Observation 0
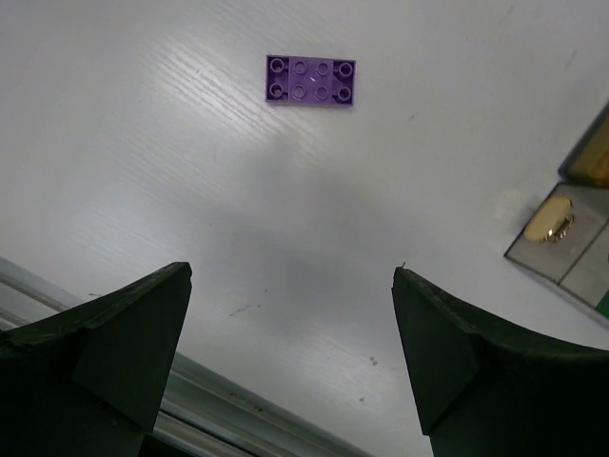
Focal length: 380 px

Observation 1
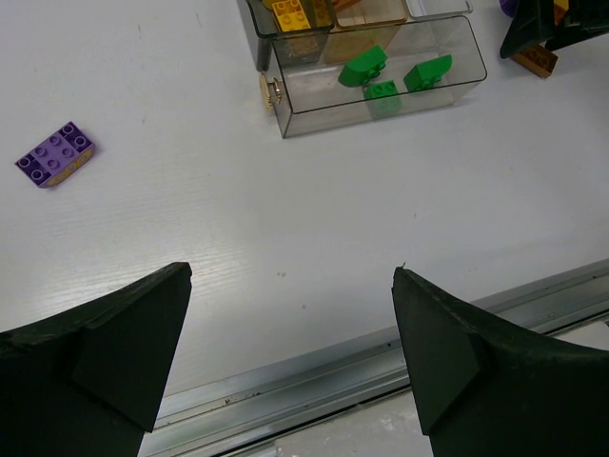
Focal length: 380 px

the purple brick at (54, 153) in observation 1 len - 6.1 cm
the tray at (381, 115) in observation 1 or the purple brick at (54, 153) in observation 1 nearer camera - the purple brick
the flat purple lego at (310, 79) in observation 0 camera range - 26.3 cm
